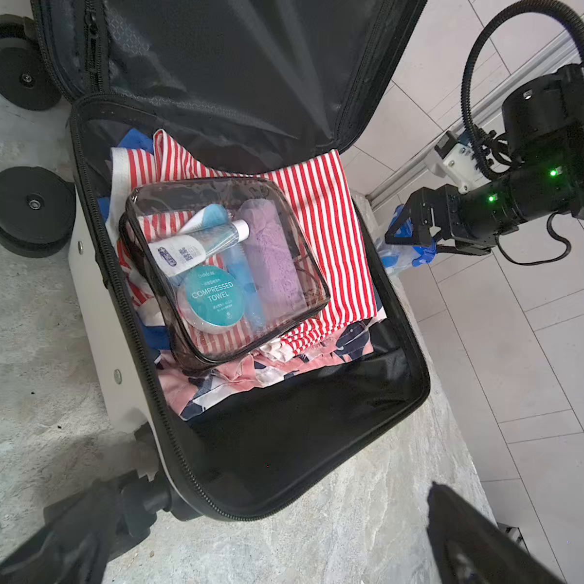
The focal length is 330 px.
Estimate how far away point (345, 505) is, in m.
0.39
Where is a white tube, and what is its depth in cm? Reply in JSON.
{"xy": [181, 252], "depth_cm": 27.8}
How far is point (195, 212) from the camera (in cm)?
29.7
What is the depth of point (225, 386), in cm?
28.4
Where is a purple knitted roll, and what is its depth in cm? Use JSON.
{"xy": [268, 256], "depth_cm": 33.6}
